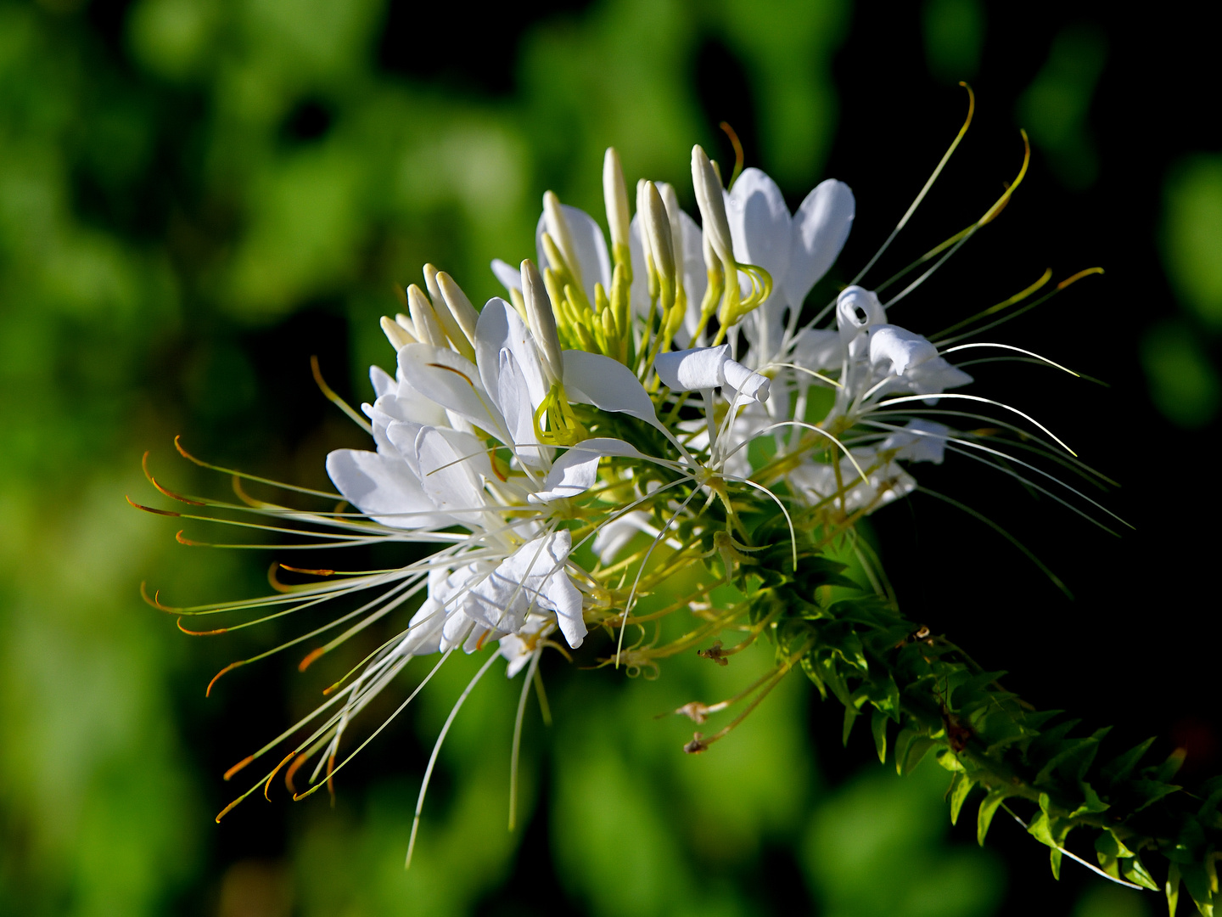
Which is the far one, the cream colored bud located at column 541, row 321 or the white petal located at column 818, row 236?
The white petal.
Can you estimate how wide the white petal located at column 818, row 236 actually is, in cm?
About 1.0 cm.
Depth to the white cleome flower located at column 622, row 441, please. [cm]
Close to 19.3 cm.
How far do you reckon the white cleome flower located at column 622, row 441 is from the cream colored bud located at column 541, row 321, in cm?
About 2.5 cm, straight-line.
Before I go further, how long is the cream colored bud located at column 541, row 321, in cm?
Maybe 1.8 cm.
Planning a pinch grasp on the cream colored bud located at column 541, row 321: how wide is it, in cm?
Somewhere near 0.4 cm.
